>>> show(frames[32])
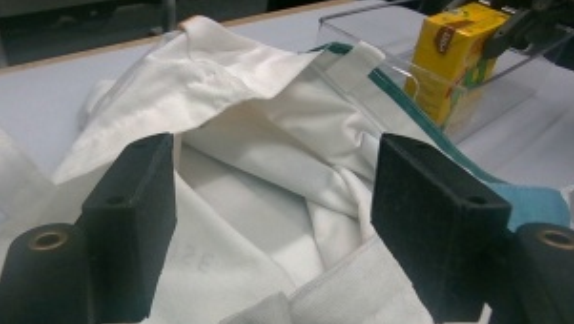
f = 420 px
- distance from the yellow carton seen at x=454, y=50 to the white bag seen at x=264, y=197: 18.6 cm
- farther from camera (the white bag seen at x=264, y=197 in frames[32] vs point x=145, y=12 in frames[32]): point x=145, y=12 in frames[32]
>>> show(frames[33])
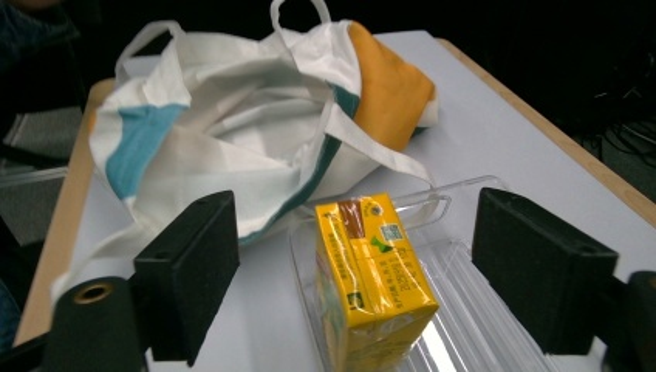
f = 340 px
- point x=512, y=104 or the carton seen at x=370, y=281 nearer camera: the carton seen at x=370, y=281
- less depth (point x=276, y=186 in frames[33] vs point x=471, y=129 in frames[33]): point x=276, y=186 in frames[33]
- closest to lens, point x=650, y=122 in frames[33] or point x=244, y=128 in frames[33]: point x=244, y=128 in frames[33]
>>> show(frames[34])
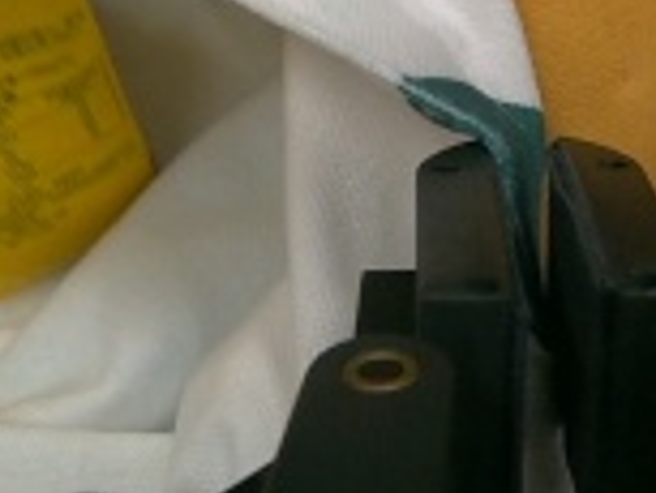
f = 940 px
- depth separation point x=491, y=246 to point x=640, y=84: 5.3 cm
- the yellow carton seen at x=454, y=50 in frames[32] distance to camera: 33.6 cm
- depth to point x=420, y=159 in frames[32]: 9.6 cm
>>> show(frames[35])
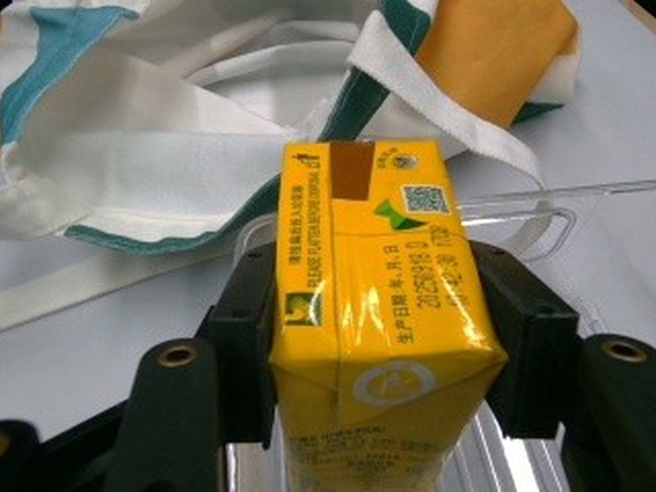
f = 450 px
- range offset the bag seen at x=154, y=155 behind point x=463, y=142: 5.1 cm
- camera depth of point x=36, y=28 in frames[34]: 12.6 cm
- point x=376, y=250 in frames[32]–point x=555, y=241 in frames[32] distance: 10.0 cm
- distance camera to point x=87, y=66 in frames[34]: 13.8 cm
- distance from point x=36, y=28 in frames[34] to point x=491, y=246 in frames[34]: 7.4 cm
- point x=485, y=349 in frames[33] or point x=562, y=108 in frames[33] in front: point x=485, y=349 in frames[33]
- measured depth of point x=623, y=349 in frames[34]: 7.5 cm
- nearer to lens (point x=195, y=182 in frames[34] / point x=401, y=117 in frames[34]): point x=401, y=117 in frames[34]
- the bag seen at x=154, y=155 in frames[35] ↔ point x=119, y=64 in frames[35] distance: 10.0 cm
